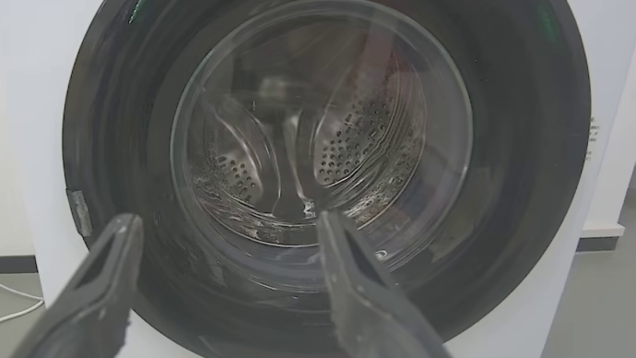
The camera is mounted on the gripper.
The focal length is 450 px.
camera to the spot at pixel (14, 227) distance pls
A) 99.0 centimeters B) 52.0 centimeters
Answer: A
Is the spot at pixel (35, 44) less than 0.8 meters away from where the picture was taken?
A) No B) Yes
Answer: B
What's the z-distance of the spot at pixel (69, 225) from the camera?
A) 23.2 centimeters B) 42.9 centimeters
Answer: B
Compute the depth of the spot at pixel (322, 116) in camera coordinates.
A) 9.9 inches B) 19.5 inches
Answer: B
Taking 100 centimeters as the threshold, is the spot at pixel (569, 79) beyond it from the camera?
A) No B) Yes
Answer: A
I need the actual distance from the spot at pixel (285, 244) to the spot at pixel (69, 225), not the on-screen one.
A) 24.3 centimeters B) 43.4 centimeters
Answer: A
